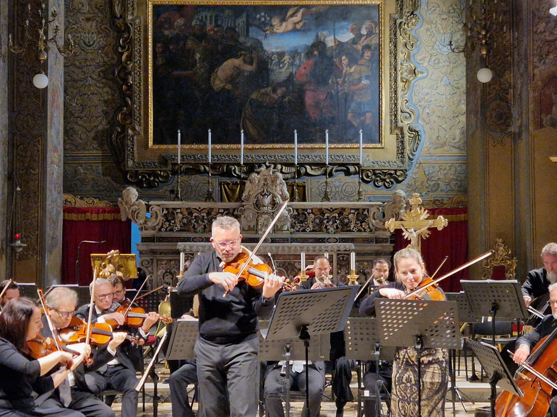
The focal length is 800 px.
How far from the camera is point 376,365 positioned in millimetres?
5924

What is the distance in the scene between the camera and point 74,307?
6050 mm

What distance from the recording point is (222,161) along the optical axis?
14248mm

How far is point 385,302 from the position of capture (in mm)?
5276

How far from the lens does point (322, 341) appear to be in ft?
21.5

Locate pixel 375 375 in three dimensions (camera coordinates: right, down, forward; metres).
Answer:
(0.81, 1.40, 6.73)

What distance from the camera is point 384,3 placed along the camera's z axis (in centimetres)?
1450

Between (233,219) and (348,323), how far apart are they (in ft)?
4.74

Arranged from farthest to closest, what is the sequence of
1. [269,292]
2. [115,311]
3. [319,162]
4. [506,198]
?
[319,162]
[506,198]
[115,311]
[269,292]

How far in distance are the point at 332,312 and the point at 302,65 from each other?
32.0 ft

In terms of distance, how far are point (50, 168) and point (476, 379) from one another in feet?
22.4

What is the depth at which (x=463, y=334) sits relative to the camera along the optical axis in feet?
38.6

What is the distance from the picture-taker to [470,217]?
12531 millimetres

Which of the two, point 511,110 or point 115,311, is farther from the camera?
point 511,110

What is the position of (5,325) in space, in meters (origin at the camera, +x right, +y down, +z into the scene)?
(-1.64, 0.70, 4.79)

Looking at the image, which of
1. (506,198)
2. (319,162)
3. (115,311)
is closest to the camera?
(115,311)

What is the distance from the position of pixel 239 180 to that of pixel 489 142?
4509 millimetres

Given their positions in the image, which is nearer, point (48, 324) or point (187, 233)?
point (48, 324)

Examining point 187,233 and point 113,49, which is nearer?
point 187,233

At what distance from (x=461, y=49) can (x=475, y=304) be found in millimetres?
5347

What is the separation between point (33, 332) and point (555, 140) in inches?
325

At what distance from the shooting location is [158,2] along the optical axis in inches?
569

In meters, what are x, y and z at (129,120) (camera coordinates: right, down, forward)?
(-2.68, -1.59, 14.34)
